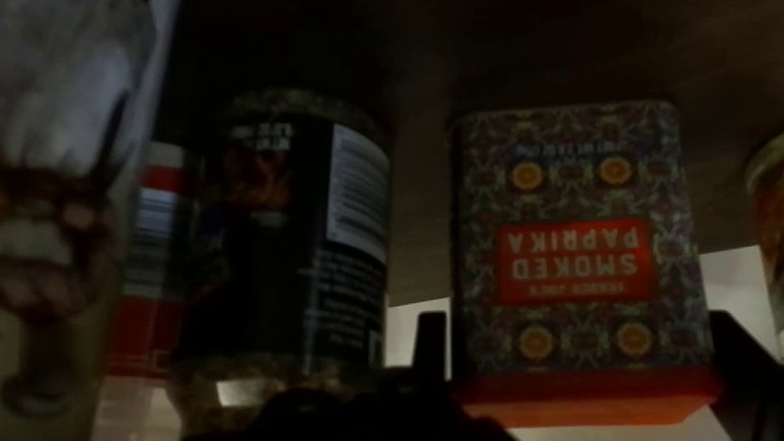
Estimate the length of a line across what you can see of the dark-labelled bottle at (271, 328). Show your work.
Real span ~ 4.6 cm
Edges: (185, 316), (381, 345)
Span in pixels = sqrt((381 - 185)**2 + (345 - 316)**2) = 198 px
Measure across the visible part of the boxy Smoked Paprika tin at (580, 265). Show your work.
Real span ~ 5.9 cm
Edges: (451, 271), (697, 260)
Span in pixels = sqrt((697 - 451)**2 + (271 - 260)**2) = 246 px
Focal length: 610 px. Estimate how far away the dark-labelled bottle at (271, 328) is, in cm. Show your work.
Distance = focal length * real span / span in pixels = 610 * 4.6 / 198 = 14.2 cm
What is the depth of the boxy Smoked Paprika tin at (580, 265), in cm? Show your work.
Distance = focal length * real span / span in pixels = 610 * 5.9 / 246 = 14.6 cm
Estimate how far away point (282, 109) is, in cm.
15.3
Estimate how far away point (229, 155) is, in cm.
15.0
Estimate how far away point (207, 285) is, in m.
0.140
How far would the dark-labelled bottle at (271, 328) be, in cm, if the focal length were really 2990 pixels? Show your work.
Distance = focal length * real span / span in pixels = 2990 * 4.6 / 198 = 69.5 cm
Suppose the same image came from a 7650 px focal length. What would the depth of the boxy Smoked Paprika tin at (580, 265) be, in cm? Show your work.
Distance = focal length * real span / span in pixels = 7650 * 5.9 / 246 = 183.5 cm
